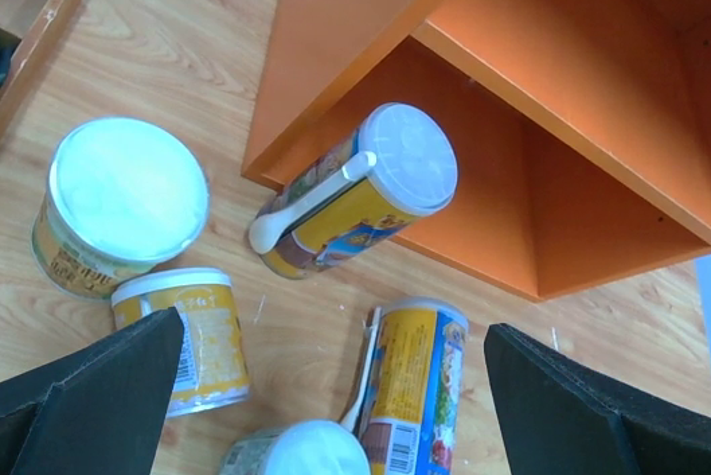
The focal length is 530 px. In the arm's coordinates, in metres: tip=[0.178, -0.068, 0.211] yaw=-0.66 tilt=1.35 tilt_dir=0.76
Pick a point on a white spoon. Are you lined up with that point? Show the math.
White spoon: pixel (324, 191)
Spot straight below the gripper: (136, 416)
Offset right in the image: about 0.056 m
Offset up in the image: about 0.120 m
Image right, in the arm's axes = (cos(yaw), sin(yaw)) = (cos(-0.66), sin(-0.66)) = (0.790, -0.613)
Image up, in the arm's axes = (-sin(yaw), cos(yaw)) = (0.613, 0.790)
Move = offset right * image right + offset up * image up = 0.056 * (0.790, -0.613) + 0.120 * (0.613, 0.790) = (0.118, 0.060) m
New position = tip + move = (0.178, -0.068) + (0.118, 0.060) = (0.296, -0.008) m
Length of the move = sqrt(0.118^2 + 0.060^2) = 0.132 m
Lined up (within 0.02 m)? 0.132 >= 0.02, so no
